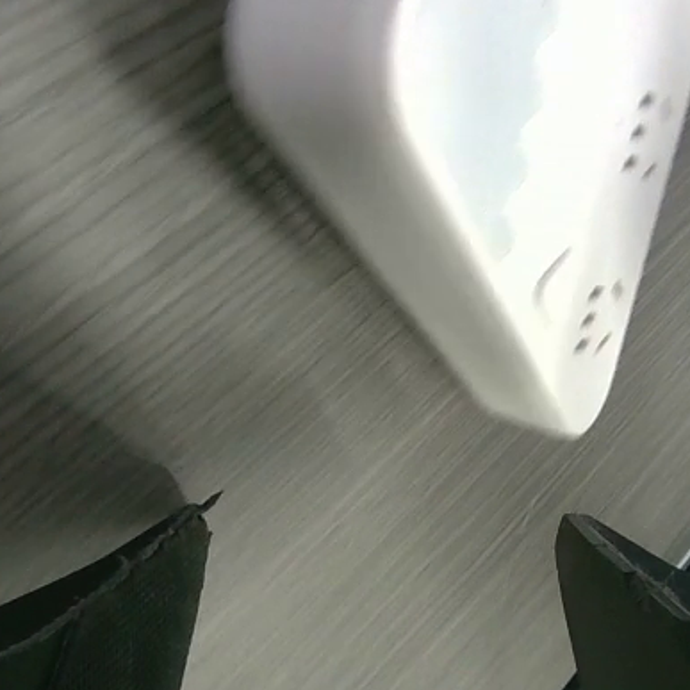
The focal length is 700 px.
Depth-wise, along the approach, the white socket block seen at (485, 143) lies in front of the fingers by 2.2 centimetres.
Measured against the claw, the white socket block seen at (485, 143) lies right.
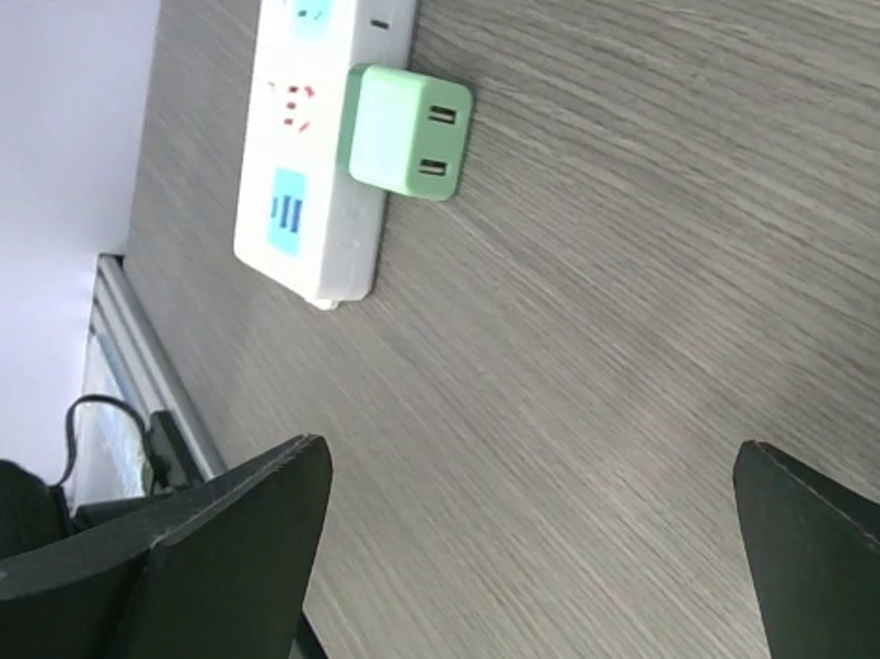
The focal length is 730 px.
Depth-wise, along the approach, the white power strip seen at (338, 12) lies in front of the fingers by 18.7 centimetres.
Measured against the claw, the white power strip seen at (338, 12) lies left.
